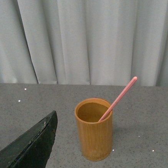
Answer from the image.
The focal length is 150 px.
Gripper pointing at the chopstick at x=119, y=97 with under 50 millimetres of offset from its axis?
no
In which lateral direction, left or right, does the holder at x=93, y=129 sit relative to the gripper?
My answer: left.
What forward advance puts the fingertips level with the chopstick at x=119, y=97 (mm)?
167 millimetres or so.
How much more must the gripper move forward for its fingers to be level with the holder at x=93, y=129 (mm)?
That'd be 136 millimetres.
